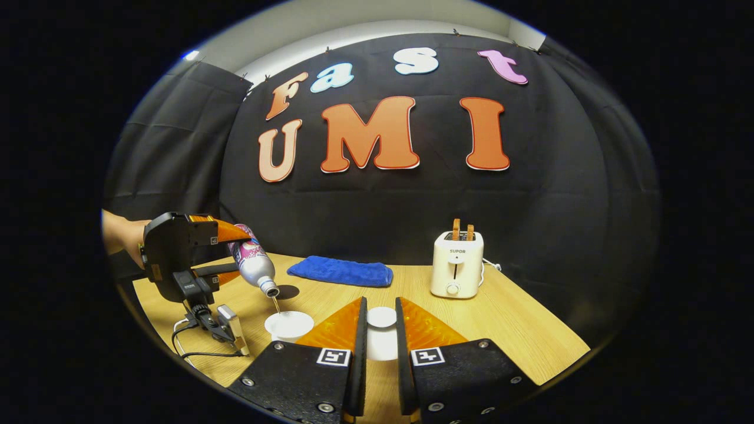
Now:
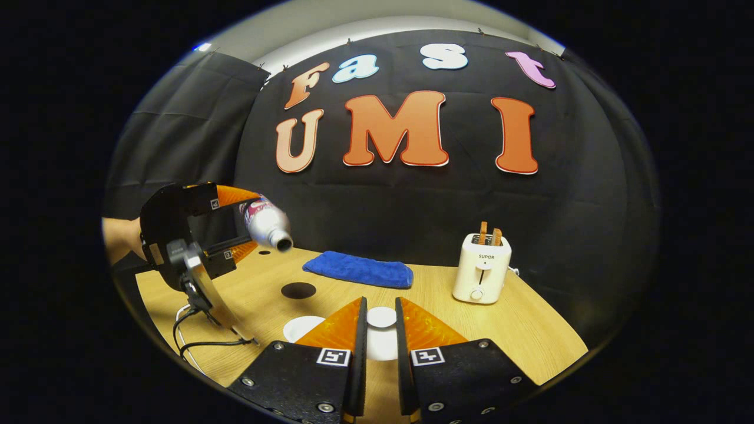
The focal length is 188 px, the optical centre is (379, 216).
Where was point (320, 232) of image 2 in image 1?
[302, 237]
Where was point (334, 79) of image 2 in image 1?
[312, 89]
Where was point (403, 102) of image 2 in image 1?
[375, 108]
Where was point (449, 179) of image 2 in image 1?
[422, 180]
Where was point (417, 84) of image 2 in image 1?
[389, 90]
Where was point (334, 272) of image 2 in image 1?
[316, 275]
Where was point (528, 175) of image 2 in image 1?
[499, 171]
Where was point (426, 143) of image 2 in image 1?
[398, 147]
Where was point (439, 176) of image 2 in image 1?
[412, 178]
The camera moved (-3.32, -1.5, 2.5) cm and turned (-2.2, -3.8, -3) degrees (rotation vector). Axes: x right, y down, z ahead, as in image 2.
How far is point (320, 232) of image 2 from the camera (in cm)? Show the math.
In image 1: (302, 237)
Lens distortion: small
Without the rotation = (302, 237) rotated by (2.2, 3.8, 3) degrees = (316, 226)
Parallax in y = 226 - 232 = -6 px, too small to triangulate
Depth ≈ 70.6 cm
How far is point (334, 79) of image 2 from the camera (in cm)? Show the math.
In image 1: (312, 89)
Lens distortion: too large to triangulate
Depth ≈ 63.3 cm
